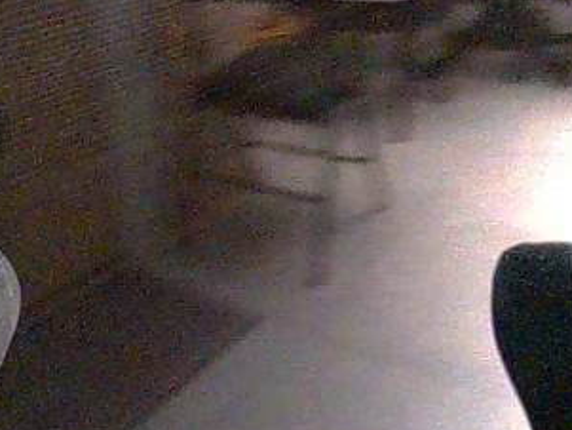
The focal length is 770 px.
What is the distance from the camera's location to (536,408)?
3.70 inches

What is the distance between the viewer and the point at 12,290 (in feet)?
0.307

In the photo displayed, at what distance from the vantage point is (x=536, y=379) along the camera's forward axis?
94mm

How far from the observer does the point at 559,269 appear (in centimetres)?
9.2

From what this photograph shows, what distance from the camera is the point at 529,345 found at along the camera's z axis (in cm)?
9.6

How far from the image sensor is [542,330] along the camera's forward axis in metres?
0.093
